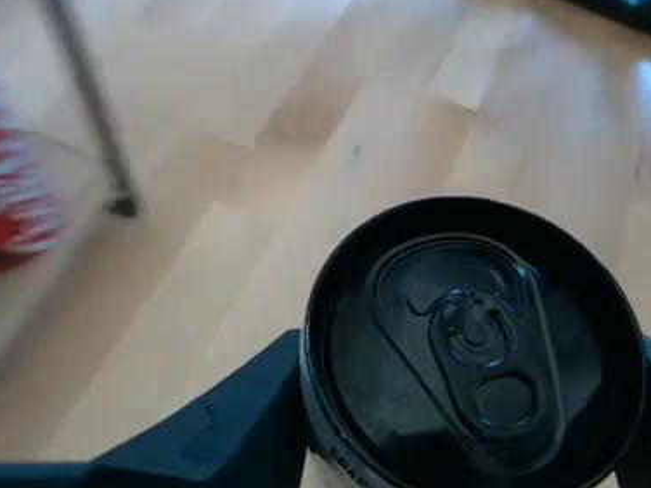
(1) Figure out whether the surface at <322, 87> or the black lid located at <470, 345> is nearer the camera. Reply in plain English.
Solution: Of the black lid located at <470, 345> and the surface at <322, 87>, nearest the camera position is the black lid located at <470, 345>.
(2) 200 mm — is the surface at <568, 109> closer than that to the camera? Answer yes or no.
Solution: no
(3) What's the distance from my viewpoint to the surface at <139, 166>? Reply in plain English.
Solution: Looking through the camera, the surface at <139, 166> is about 402 mm away.
